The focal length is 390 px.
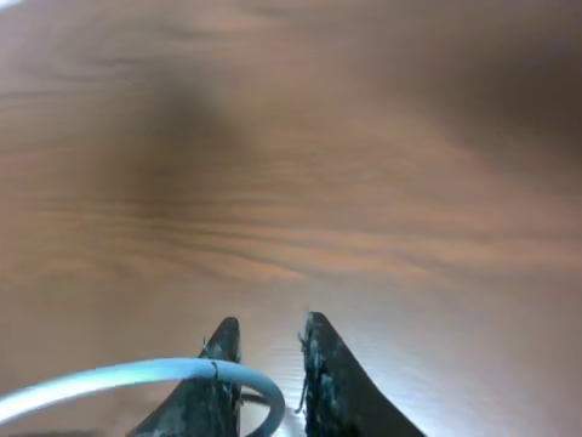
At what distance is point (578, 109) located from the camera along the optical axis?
0.261 m

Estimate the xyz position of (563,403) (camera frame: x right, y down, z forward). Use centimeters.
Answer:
(16.2, 11.0, 24.3)

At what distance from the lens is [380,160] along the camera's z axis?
0.990 ft

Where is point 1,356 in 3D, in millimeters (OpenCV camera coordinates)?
(-328, 157, 424)

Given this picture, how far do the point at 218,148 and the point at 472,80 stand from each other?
20.9 cm

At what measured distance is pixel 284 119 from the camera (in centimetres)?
33.6

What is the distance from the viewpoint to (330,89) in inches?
12.77

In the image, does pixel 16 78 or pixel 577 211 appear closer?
pixel 577 211

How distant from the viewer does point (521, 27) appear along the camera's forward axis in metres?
0.280

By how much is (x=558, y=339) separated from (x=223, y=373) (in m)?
0.251

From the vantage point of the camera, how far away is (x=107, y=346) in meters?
0.371

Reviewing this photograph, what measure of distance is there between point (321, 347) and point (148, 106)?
375 mm

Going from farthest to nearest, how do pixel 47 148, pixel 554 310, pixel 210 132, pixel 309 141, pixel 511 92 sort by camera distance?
pixel 47 148
pixel 210 132
pixel 309 141
pixel 511 92
pixel 554 310

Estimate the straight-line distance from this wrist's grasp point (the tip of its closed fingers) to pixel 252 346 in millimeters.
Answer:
235

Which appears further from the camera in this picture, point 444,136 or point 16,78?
point 16,78

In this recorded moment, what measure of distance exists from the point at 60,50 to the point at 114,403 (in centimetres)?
40.9

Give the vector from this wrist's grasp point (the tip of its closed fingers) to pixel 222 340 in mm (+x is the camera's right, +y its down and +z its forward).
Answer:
(-9, -8, -9)

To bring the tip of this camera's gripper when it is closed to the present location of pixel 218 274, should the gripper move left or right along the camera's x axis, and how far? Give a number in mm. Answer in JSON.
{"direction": "left", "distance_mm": 57}

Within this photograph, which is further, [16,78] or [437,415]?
[16,78]

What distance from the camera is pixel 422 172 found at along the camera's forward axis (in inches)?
11.42

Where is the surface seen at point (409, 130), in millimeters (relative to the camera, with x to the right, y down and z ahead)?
(87, -65, 297)

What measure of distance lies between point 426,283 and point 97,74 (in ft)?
1.321

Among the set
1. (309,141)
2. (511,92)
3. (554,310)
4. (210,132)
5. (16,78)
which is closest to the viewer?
(554,310)

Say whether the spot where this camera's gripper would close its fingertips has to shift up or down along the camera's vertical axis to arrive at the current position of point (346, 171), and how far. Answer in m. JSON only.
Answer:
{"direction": "up", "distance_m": 0.071}

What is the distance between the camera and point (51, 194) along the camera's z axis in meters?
0.429

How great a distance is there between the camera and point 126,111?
404 mm

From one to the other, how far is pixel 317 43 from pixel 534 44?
0.158 m
